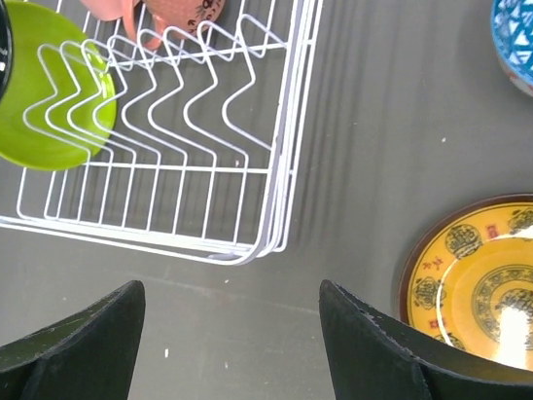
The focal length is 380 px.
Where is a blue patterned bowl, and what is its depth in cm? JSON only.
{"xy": [524, 44], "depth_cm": 25.6}
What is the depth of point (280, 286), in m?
0.32
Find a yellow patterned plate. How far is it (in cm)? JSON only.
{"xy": [483, 292], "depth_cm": 25.6}
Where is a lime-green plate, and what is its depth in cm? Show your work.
Pixel: (47, 107)
Endpoints: (34, 168), (70, 21)
Apparent size = sqrt((70 - 34)^2 + (168 - 21)^2) = 151 px
Real size ≈ 14.8 cm
Distance from the camera = focal length * real size / apparent size = 380 * 14.8 / 151 = 37.2 cm
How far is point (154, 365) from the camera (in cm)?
35.7
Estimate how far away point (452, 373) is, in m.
0.07
